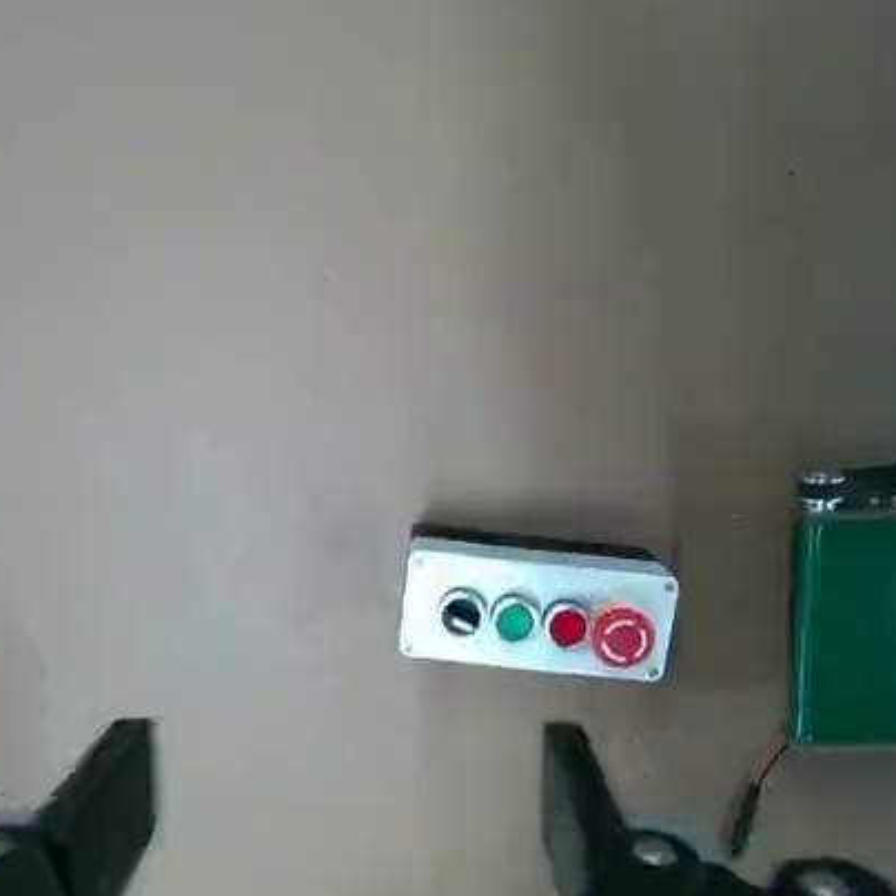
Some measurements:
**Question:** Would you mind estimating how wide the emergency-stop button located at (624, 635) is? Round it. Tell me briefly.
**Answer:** Best guess: 0.04 meters.

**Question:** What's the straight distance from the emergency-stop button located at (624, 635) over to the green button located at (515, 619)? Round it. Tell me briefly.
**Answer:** Approximately 0.07 meters.

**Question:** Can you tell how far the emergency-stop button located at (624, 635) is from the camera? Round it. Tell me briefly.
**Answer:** Roughly 0.52 meters from the viewpoint.

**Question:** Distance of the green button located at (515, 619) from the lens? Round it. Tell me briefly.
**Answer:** Approximately 0.53 meters.

